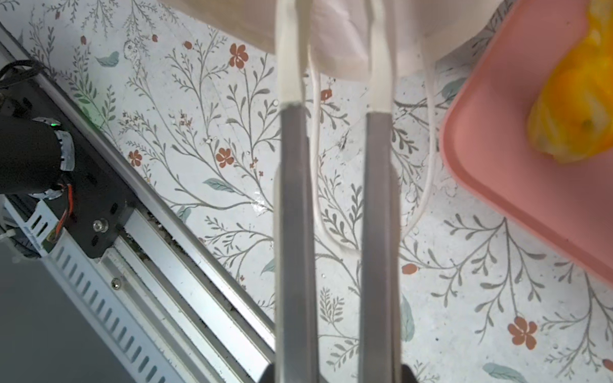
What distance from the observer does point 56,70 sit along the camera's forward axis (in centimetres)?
36.2

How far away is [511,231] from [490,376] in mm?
89

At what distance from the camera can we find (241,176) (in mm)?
283

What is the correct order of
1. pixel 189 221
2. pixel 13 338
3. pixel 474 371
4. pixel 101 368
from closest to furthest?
1. pixel 474 371
2. pixel 189 221
3. pixel 101 368
4. pixel 13 338

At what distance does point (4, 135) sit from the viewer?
0.968 feet

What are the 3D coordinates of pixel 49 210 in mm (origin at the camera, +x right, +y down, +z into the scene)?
(-250, 17, 366)

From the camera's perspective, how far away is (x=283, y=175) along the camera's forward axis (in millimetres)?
77

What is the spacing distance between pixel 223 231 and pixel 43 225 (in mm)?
206

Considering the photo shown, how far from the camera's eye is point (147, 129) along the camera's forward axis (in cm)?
31.9

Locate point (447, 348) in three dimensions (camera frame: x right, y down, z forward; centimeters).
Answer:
(9.5, 9.8, 22.2)

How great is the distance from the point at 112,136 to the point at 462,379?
1.129 ft

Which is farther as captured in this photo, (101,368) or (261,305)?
(101,368)

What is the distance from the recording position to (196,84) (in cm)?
30.0

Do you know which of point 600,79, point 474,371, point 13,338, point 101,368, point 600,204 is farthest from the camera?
point 13,338

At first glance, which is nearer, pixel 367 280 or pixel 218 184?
pixel 367 280

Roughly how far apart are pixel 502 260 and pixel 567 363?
6.7cm

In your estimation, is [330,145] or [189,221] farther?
[189,221]

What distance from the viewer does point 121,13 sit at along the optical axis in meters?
0.331

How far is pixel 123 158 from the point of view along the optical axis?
333mm

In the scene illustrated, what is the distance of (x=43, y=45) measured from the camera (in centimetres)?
36.9

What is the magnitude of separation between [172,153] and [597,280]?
322mm

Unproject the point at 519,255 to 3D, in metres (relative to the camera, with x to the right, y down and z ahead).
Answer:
(0.135, 0.038, 0.206)

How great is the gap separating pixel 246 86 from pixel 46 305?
0.287 meters
